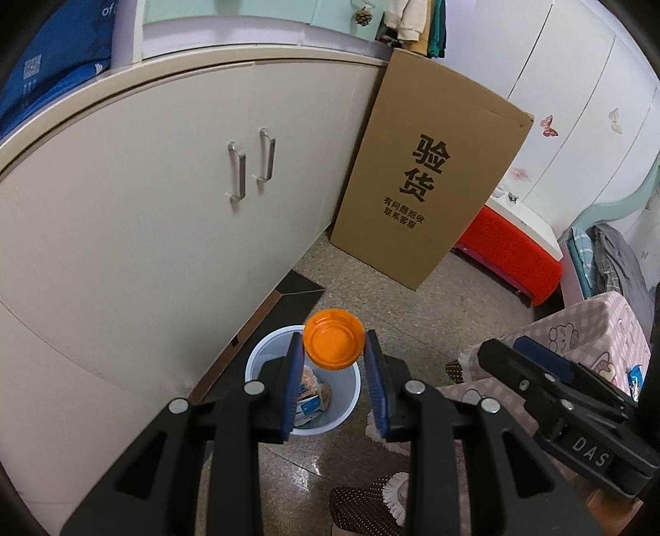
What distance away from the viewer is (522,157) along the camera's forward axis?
979mm

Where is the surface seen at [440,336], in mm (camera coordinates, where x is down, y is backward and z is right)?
(245, -947, 439)

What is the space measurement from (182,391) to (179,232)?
17.51 inches

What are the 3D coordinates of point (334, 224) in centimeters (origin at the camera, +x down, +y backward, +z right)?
(-23.1, -112.4, 0.9)

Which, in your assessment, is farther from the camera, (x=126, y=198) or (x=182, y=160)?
(x=182, y=160)

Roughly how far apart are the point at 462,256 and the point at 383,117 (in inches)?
36.51

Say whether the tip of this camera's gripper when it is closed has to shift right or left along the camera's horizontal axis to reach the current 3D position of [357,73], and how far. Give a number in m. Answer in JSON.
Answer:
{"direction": "right", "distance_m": 0.061}

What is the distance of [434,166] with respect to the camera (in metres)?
0.674

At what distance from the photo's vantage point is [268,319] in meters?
0.839

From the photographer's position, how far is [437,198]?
743 mm

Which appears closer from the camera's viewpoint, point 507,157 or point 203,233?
point 203,233

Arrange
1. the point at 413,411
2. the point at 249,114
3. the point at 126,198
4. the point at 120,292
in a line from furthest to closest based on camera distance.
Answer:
the point at 249,114 → the point at 120,292 → the point at 126,198 → the point at 413,411

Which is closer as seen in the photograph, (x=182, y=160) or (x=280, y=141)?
(x=182, y=160)

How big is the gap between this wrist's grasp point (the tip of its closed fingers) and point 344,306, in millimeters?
810

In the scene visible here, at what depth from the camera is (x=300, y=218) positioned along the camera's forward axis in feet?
2.311

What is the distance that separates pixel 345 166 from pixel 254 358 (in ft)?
2.154

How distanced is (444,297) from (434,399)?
3.651 ft

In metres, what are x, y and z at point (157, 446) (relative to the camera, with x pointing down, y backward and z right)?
(0.050, -0.048, -0.051)

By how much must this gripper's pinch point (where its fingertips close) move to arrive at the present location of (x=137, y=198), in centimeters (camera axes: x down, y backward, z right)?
(-11.7, -7.2, -20.7)

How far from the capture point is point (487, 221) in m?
1.025

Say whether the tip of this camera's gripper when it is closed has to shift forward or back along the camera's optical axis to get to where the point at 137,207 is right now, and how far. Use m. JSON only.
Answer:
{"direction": "forward", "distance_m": 0.078}

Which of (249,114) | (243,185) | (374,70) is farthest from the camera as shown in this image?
(374,70)

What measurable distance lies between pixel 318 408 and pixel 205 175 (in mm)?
630

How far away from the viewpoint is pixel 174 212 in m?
0.268

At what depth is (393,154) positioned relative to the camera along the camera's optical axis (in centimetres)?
70.9

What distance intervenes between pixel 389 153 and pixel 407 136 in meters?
0.087

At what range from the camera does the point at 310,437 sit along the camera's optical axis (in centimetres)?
63.5
